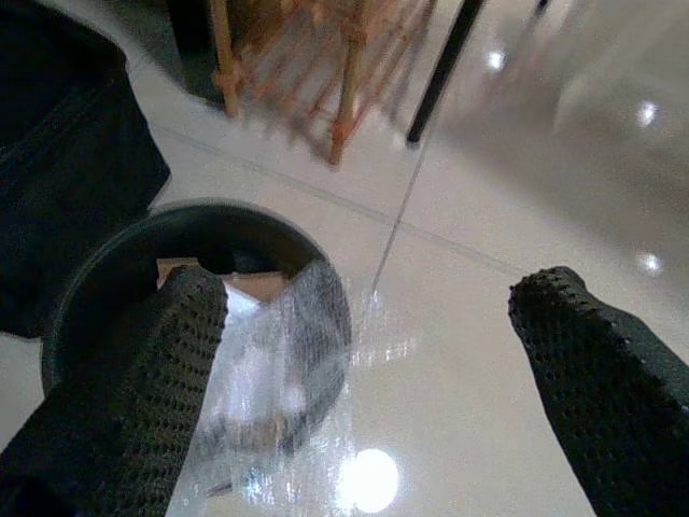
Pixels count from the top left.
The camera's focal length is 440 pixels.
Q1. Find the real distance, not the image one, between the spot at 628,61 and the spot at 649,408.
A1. Approx. 1073 mm

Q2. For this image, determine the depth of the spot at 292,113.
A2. Approx. 773 mm

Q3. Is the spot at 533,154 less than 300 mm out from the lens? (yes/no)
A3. No

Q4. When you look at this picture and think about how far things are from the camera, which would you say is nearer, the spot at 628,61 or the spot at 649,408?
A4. The spot at 649,408

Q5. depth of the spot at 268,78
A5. Approx. 794 mm

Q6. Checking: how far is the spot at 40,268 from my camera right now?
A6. Approx. 507 mm

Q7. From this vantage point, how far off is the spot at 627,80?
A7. Approx. 887 mm

